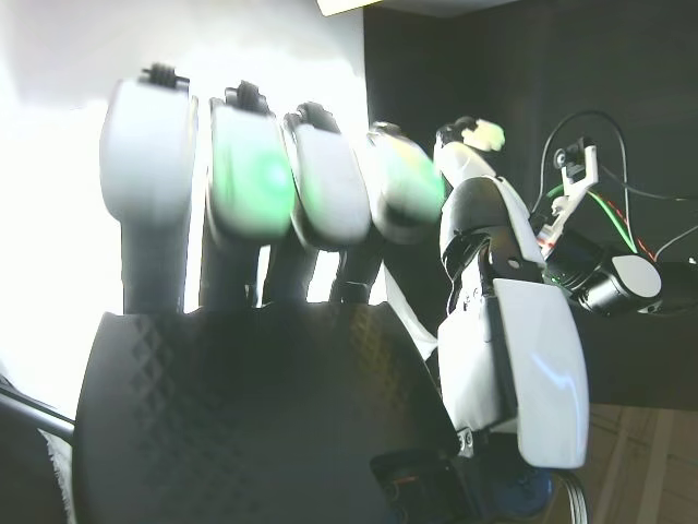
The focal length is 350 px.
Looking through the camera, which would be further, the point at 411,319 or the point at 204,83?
the point at 411,319

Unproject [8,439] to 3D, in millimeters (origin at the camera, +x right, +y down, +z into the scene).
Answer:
(-371, 171, 349)

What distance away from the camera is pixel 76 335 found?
14.19 inches

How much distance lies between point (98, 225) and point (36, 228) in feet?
0.176

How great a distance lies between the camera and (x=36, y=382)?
34.3 centimetres

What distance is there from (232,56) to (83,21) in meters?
0.155

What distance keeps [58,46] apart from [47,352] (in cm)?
30.2

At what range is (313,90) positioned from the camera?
1.620 feet

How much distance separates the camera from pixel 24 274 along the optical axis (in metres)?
0.323

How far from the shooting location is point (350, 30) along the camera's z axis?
528mm

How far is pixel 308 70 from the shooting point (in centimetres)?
48.5

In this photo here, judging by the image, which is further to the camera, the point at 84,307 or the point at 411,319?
the point at 411,319

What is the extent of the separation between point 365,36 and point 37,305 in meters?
0.589

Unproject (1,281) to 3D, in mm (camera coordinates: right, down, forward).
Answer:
(-335, 0, 313)

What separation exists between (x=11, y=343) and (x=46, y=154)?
189mm

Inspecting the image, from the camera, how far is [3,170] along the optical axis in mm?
299

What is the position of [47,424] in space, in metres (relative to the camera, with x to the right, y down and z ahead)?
(-0.318, 0.150, 0.344)

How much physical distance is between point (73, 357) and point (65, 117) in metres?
0.246

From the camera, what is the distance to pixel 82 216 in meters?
0.346

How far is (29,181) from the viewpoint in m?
0.314

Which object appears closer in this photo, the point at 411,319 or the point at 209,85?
the point at 209,85
